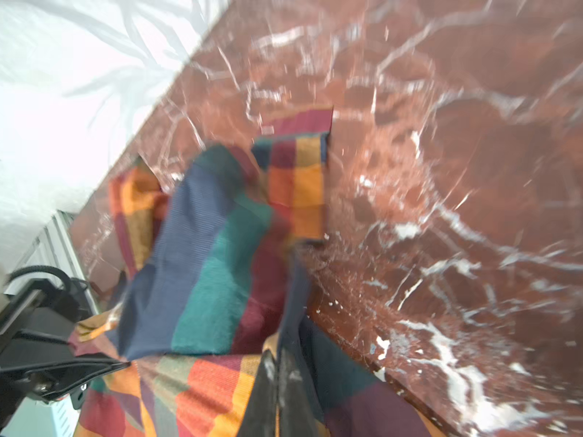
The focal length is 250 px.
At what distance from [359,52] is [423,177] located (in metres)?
0.20

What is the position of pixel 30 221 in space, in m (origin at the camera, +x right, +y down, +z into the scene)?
(-0.584, 0.006, 0.507)

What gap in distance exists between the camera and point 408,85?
30.6 centimetres

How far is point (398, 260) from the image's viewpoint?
244mm

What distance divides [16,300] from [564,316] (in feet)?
1.39

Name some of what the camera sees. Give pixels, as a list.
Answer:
- shirt (206,265)

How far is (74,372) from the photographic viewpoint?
0.19 m

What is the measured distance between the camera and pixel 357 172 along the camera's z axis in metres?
0.29

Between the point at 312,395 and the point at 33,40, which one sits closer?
the point at 312,395

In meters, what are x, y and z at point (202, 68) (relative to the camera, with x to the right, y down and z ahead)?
(-0.186, -0.289, 0.497)

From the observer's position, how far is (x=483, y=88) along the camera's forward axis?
0.27 meters

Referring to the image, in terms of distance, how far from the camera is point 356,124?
0.31m

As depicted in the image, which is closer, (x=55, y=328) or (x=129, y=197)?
(x=55, y=328)

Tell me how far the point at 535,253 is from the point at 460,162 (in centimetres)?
9.4

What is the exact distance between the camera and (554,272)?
203mm

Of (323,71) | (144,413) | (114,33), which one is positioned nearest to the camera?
(144,413)

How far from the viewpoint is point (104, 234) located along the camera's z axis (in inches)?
16.95

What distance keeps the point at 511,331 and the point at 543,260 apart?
5.9 centimetres
